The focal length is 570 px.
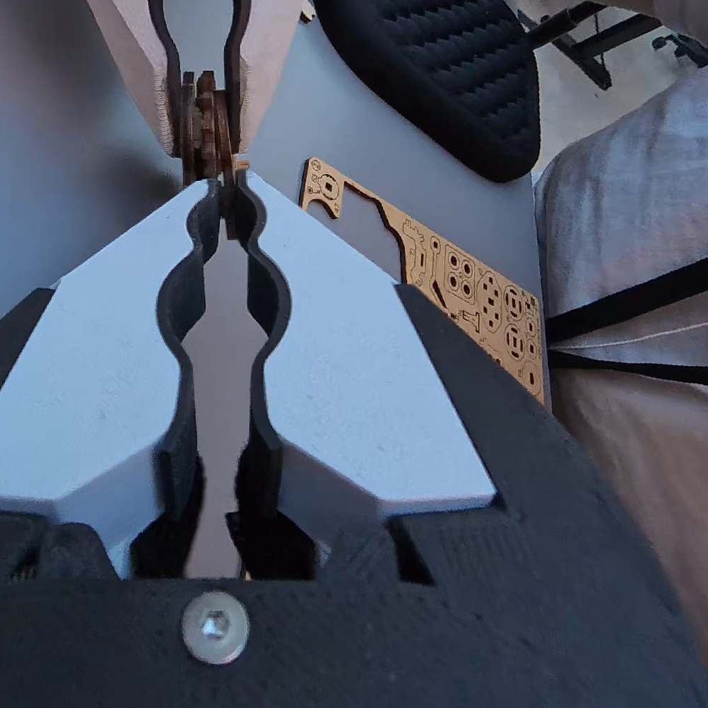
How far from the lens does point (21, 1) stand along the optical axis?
13.9 cm

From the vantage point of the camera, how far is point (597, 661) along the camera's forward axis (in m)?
0.064

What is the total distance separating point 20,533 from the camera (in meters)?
0.060

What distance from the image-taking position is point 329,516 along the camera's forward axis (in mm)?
75

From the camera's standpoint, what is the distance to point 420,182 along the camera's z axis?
0.940ft

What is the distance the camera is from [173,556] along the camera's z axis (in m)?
0.172

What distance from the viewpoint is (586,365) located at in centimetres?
34.7

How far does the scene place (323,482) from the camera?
72 mm

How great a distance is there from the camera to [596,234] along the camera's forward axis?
0.358 meters

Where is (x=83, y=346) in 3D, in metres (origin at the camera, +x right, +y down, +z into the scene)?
(-0.040, -0.001, 0.079)
